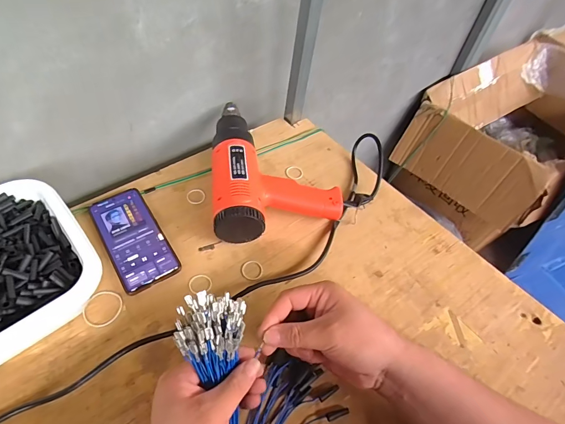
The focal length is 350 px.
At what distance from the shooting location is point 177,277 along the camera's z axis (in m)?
0.460

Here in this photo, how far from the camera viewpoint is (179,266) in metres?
0.466

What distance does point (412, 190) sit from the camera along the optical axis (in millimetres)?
1387

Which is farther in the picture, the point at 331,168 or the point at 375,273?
the point at 331,168

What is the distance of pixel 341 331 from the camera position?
1.090ft

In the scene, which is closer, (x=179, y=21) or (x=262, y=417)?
(x=262, y=417)

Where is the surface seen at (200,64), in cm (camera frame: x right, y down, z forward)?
(-13.9, -24.9, 58.3)

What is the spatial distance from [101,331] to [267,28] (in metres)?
0.565

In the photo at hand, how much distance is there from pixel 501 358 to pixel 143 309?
0.441m

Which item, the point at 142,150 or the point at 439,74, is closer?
the point at 142,150

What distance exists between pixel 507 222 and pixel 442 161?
0.904ft

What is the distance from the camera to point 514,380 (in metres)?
0.431

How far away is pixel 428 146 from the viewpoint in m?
1.236

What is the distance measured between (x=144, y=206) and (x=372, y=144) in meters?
0.925

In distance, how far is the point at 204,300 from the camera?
0.331 metres

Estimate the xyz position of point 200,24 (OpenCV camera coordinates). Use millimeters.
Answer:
(-129, -293, 539)

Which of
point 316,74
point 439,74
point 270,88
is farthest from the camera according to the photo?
point 439,74

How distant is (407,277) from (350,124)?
64.5 cm

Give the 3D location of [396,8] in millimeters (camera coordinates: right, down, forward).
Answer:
(271, -490, 872)

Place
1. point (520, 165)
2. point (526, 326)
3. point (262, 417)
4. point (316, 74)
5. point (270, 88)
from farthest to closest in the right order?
point (520, 165) → point (316, 74) → point (270, 88) → point (526, 326) → point (262, 417)

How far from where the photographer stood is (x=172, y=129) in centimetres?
61.9

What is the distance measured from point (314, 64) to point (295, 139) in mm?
244

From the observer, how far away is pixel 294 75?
2.055 ft
